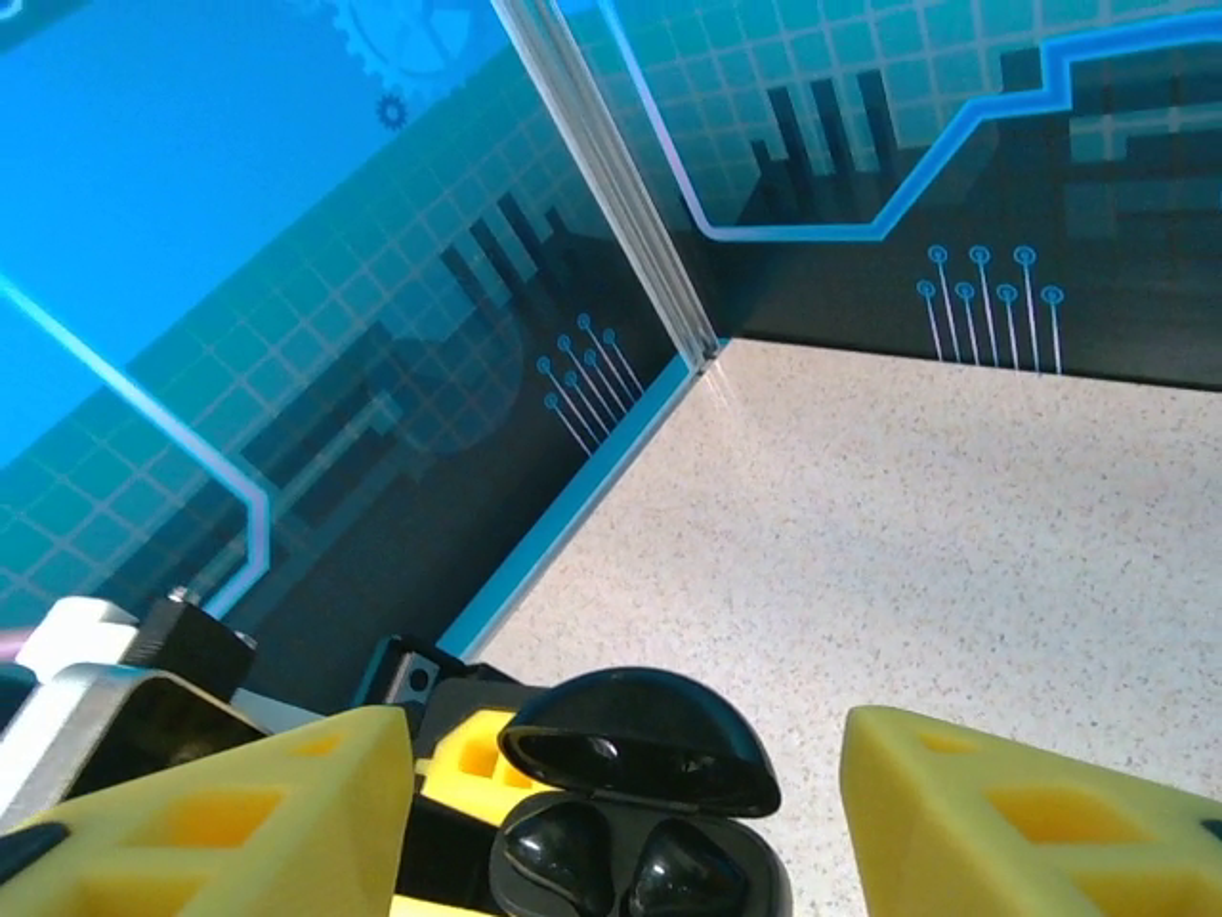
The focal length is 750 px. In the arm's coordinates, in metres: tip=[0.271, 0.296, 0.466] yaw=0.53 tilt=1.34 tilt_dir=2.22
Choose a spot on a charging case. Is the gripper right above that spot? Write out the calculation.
Charging case: pixel (646, 755)
Spot straight below the gripper: (767, 890)
Gap right in the picture ~ -0.011 m
Gap up in the picture ~ 0.016 m
Picture right, in the arm's axes = (cos(yaw), sin(yaw)) = (cos(0.53), sin(0.53)) = (0.863, 0.506)
Picture up, in the arm's axes = (-sin(yaw), cos(yaw)) = (-0.506, 0.863)
Move = gap right * picture right + gap up * picture up = -0.011 * (0.863, 0.506) + 0.016 * (-0.506, 0.863) = (-0.018, 0.008) m
Target = tip + move = (0.271, 0.296) + (-0.018, 0.008) = (0.253, 0.304) m
Length of the move = sqrt((-0.018)**2 + 0.008**2) = 0.01970 m
Lined up (within 0.02 m)? 0.01970 < 0.02, so yes
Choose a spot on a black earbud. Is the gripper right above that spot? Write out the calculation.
Black earbud: pixel (684, 877)
Spot straight below the gripper: (767, 890)
Gap right in the picture ~ -0.011 m
Gap up in the picture ~ 0.001 m
Picture right, in the arm's axes = (cos(yaw), sin(yaw)) = (cos(0.53), sin(0.53)) = (0.863, 0.506)
Picture up, in the arm's axes = (-sin(yaw), cos(yaw)) = (-0.506, 0.863)
Move = gap right * picture right + gap up * picture up = -0.011 * (0.863, 0.506) + 0.001 * (-0.506, 0.863) = (-0.010, -0.005) m
Target = tip + move = (0.271, 0.296) + (-0.010, -0.005) = (0.261, 0.291) m
Length of the move = sqrt((-0.010)**2 + (-0.005)**2) = 0.011 m
Lined up (within 0.02 m)? 0.011 < 0.02, so yes
